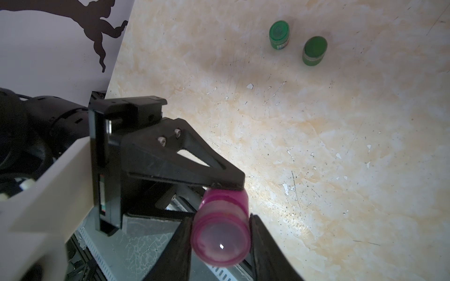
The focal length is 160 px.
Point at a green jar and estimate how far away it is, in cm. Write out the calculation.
Position in the image: (279, 32)
Edge pixels: (269, 35), (289, 35)
Size in the image = 289 - 269 = 20 px
Physical size ≈ 3.4 cm
Distance = focal length · physical size / size in the image = 160 · 3.4 / 20 = 27.2 cm
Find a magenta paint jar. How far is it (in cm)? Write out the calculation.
Position in the image: (221, 242)
Edge pixels: (192, 226), (249, 229)
Size in the image = √((249 - 192)² + (229 - 226)²) = 57 px
Physical size ≈ 3.0 cm
Distance = focal length · physical size / size in the image = 160 · 3.0 / 57 = 8.4 cm
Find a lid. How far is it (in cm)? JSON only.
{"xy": [316, 45], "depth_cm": 24.8}
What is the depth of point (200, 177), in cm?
10.1
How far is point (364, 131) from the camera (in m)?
0.255
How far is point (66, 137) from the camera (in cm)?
12.8
